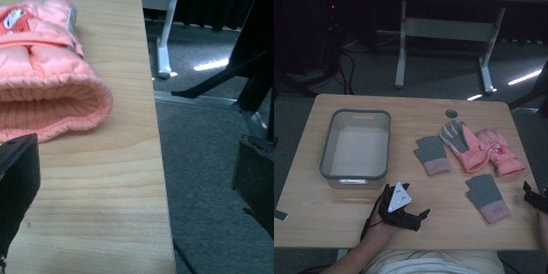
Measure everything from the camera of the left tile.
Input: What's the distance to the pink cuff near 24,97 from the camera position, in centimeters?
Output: 13.4 cm.
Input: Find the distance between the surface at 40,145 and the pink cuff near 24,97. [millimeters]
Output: 35 mm.
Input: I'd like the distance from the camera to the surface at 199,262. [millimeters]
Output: 735 mm.
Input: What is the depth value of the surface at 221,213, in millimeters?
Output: 860 mm.
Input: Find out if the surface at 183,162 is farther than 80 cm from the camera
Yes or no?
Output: Yes.
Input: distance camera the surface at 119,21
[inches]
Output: 13.1 in.
